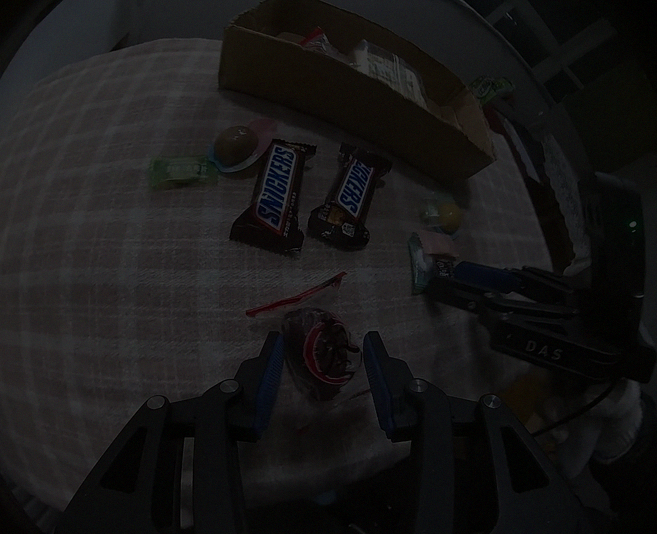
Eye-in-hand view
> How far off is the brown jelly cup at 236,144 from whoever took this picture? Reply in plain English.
The brown jelly cup at 236,144 is at a depth of 14 centimetres.
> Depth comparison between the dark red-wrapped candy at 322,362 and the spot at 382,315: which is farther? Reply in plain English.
Between the dark red-wrapped candy at 322,362 and the spot at 382,315, the object deeper in the scene is the spot at 382,315.
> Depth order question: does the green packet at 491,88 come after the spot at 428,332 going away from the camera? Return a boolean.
true
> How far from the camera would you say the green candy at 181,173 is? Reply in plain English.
The green candy at 181,173 lies at roughly 13 centimetres from the camera.
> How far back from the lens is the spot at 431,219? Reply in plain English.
The distance between the lens and the spot at 431,219 is 20 centimetres.
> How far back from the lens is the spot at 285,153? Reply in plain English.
The distance from the camera to the spot at 285,153 is 14 centimetres.
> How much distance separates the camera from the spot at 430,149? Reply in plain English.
Relative to the camera, the spot at 430,149 sits at a depth of 19 centimetres.
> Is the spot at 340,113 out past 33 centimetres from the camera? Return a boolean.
false
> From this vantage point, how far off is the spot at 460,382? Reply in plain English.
The spot at 460,382 is at a depth of 18 centimetres.
